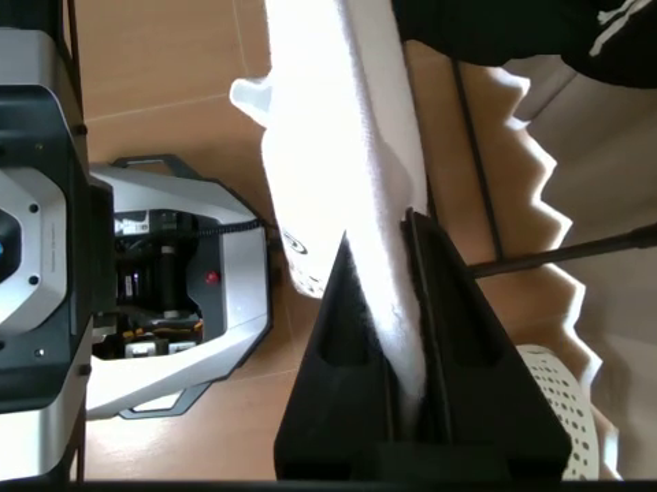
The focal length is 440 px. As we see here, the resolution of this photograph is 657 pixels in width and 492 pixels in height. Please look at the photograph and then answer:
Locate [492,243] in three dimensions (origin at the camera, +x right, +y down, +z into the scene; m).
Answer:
(0.464, -0.006, 1.227)

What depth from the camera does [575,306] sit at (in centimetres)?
122.2

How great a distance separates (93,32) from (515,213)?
1.349 m

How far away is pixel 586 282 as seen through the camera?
1207mm

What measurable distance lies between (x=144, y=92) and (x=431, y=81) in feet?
2.756

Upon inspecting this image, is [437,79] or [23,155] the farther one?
[437,79]

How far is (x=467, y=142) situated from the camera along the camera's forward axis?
125.0 centimetres

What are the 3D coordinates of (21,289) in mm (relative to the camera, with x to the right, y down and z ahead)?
(-257, 36, 386)

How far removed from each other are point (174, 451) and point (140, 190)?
2.359ft

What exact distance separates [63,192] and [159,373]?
28.14 inches

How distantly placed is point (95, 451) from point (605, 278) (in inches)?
57.07

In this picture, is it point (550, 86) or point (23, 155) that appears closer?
point (23, 155)

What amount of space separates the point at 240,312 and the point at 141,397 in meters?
0.286

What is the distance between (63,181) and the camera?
0.403 m

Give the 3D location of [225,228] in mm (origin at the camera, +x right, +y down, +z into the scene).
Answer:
(-235, -40, 1034)

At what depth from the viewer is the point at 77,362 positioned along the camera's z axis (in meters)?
0.407

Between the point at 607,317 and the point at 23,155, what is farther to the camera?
the point at 607,317

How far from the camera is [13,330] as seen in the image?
1.291 ft

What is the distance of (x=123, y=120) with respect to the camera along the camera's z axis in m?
1.324

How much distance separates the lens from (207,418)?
1247mm

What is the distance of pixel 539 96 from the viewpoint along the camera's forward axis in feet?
3.885
